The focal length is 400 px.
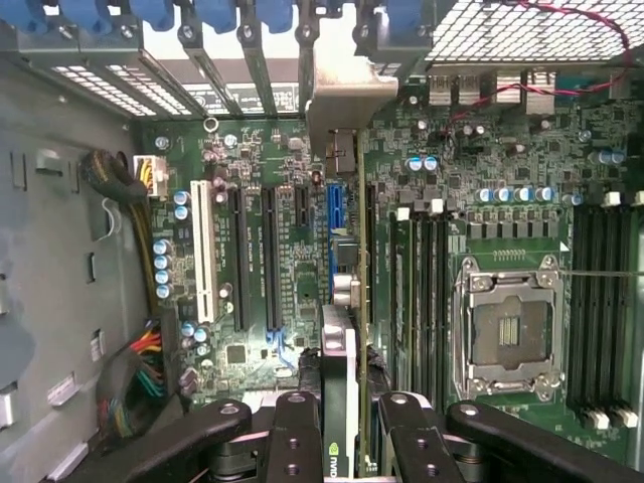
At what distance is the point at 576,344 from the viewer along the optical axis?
267 mm

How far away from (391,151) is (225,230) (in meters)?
0.116

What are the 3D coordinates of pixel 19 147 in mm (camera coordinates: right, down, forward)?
(-111, -36, 144)

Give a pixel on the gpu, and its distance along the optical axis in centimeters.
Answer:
(340, 372), 13.0 centimeters

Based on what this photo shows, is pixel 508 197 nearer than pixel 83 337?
No

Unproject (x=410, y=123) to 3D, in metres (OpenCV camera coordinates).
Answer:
(0.056, -0.077, 0.249)

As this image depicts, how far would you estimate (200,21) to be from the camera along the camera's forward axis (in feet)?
0.438

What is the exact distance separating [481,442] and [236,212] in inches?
7.27

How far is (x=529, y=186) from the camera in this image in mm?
257

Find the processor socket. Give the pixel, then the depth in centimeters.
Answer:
[508,321], 26.3 centimeters

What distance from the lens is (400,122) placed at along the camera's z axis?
0.817 feet

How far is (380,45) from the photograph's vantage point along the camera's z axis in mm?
140

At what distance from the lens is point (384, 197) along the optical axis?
0.829 ft

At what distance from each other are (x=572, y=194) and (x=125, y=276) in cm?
28.1

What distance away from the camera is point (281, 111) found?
235 millimetres

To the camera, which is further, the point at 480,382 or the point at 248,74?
the point at 480,382

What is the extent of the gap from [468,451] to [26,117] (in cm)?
18.4

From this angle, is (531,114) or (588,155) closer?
(531,114)

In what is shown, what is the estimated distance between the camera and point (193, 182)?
23.2cm
